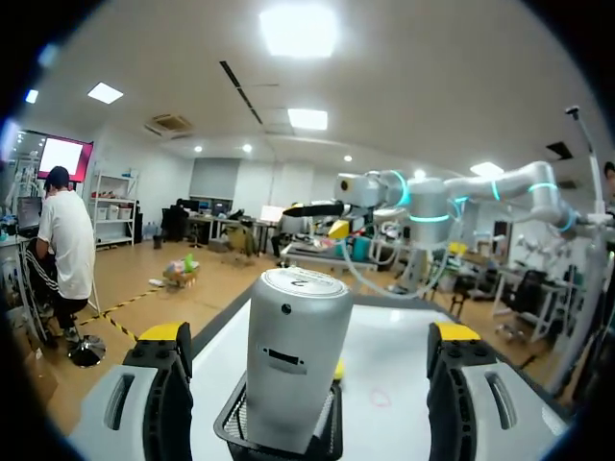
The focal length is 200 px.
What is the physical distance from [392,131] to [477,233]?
3.146 m

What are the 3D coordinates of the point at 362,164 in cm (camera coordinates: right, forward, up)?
(119.7, 454.3, 174.3)

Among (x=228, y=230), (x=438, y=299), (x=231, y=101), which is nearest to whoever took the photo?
(x=231, y=101)

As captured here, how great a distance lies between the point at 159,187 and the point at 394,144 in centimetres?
550.2

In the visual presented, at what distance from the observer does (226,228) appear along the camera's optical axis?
3583 mm

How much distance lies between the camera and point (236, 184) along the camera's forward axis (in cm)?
483.3

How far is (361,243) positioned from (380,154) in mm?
3029

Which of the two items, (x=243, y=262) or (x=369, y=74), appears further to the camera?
(x=243, y=262)

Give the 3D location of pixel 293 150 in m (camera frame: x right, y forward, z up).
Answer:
(-0.423, 4.240, 1.951)

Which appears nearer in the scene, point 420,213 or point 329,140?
point 420,213

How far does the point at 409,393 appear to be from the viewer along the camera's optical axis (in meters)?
0.213

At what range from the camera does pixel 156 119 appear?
2.477m

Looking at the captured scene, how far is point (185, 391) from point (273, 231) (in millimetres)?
4779

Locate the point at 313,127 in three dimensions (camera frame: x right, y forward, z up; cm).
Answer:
(2.0, 310.3, 187.9)

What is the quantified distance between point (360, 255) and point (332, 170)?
369.1 centimetres

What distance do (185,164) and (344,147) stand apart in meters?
4.405

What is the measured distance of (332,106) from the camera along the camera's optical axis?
2420mm

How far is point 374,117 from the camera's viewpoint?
2.528 metres

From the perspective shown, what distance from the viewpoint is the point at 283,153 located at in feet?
14.752

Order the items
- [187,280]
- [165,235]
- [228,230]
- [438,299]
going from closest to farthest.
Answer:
[187,280]
[438,299]
[228,230]
[165,235]

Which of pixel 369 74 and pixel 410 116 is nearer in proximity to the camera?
pixel 369 74

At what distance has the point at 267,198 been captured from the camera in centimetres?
482.2

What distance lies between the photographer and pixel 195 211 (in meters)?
4.779
